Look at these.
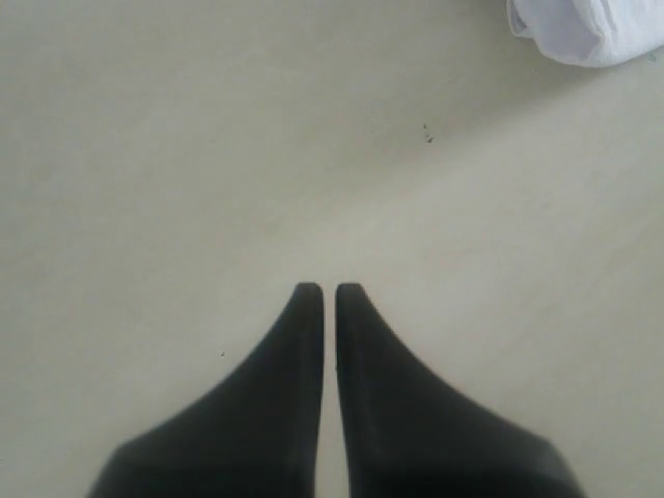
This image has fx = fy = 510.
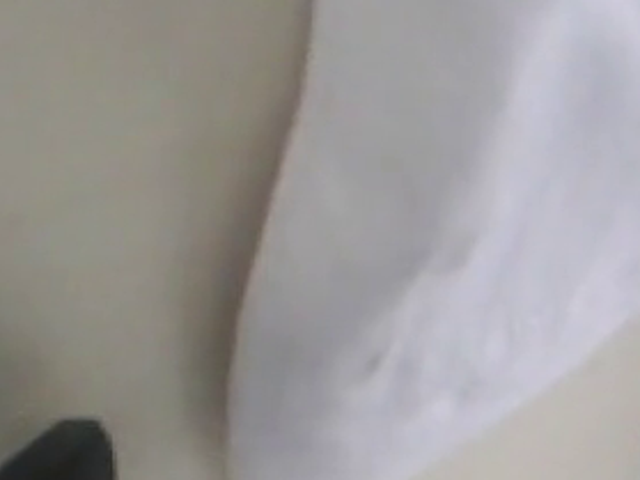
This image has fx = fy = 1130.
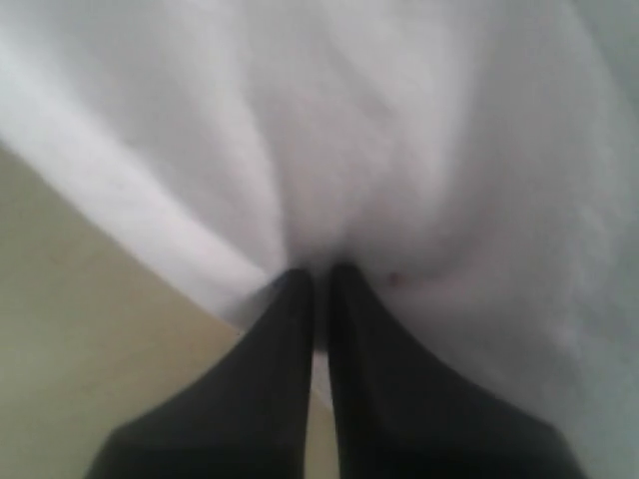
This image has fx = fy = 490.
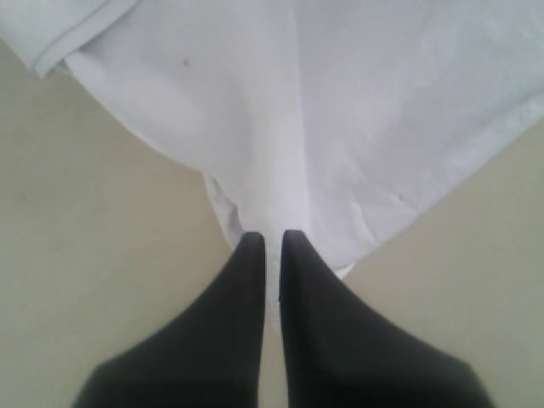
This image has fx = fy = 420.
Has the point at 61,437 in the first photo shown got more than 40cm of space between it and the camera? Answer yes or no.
No.
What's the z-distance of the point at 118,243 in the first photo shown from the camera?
About 28.5cm.
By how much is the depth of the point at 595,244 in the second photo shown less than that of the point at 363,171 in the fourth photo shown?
6.9cm.
